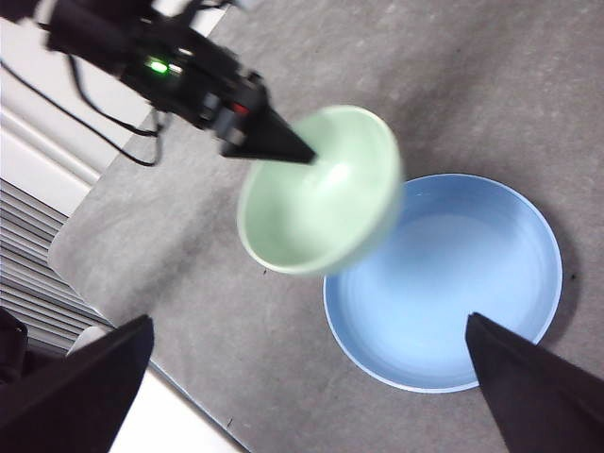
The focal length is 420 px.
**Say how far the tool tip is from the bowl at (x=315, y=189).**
roughly 27.9 cm

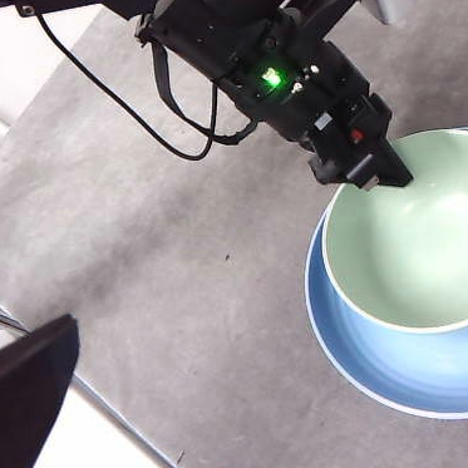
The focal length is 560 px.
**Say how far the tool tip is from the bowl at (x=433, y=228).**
roughly 29.3 cm

